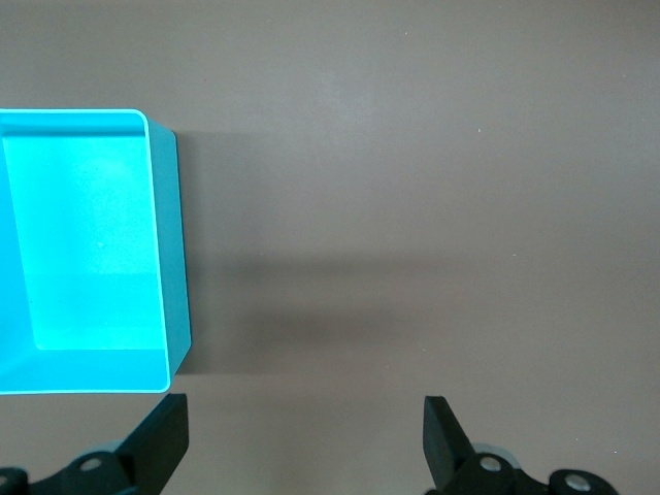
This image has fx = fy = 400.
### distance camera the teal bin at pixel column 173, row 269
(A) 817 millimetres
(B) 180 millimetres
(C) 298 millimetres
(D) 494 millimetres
D

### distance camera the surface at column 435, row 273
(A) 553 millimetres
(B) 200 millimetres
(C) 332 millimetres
A

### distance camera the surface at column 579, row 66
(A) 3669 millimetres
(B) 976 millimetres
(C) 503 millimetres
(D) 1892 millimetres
C

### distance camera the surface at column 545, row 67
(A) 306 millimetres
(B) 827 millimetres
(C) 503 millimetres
C

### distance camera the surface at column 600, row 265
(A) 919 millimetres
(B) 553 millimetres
B

